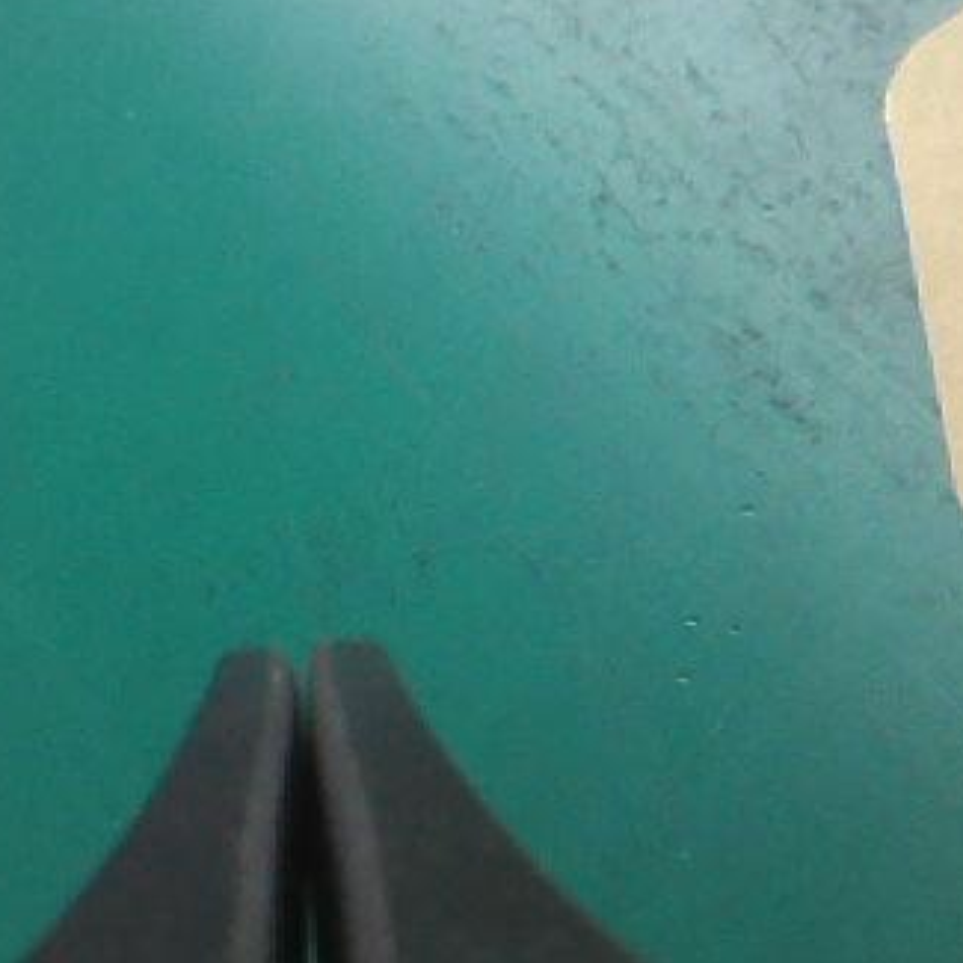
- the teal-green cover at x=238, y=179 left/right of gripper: left
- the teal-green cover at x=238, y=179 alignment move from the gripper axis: left 0.01 m; down 0.04 m
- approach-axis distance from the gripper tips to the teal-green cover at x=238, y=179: 0.37 m
